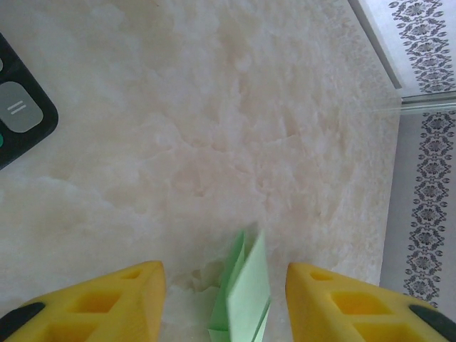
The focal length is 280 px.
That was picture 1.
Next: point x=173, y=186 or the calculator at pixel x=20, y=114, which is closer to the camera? the calculator at pixel x=20, y=114
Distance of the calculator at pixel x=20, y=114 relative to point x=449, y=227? 83.8 centimetres
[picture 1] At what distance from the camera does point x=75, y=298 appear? 6.7 centimetres
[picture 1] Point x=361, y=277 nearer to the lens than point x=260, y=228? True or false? false
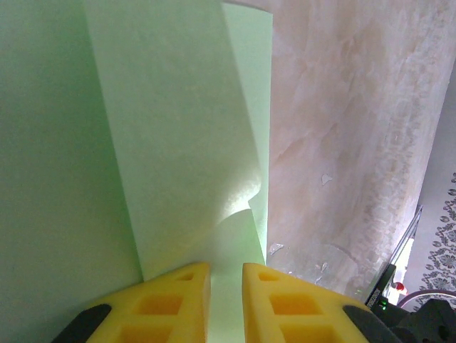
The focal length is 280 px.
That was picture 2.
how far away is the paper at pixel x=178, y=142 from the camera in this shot 7.5 centimetres
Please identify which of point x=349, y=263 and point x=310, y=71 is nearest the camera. point x=310, y=71
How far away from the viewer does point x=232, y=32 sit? 8.0 centimetres
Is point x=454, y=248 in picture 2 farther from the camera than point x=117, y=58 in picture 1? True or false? true
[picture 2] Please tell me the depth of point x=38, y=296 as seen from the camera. 5.7 centimetres
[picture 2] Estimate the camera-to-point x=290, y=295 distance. 7.1 centimetres
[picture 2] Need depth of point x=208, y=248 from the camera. 9.4 centimetres
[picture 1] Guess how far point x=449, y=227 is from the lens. 65.8 centimetres
